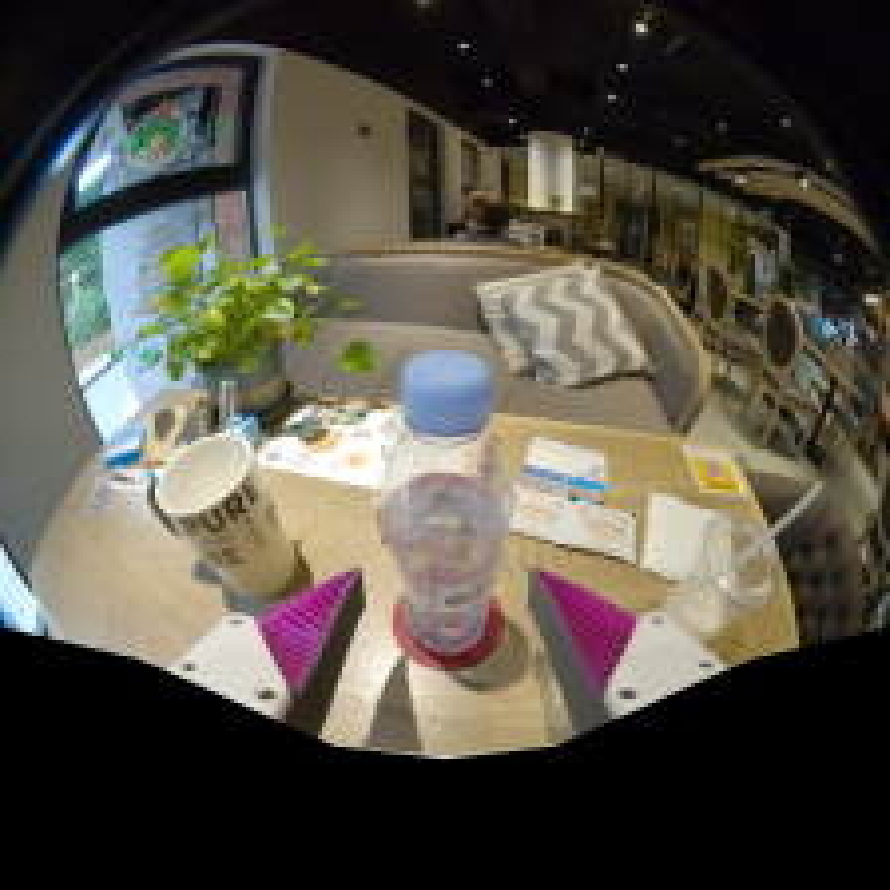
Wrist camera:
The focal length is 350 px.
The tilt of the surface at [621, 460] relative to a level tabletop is 0 degrees.
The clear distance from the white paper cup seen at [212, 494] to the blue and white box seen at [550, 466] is 24.0 cm.
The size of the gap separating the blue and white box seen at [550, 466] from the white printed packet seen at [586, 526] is 1.0 cm.
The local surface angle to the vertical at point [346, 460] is 89 degrees.
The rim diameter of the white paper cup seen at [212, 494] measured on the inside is 8.7 cm.
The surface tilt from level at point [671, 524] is 1 degree.
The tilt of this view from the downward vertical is 51 degrees.
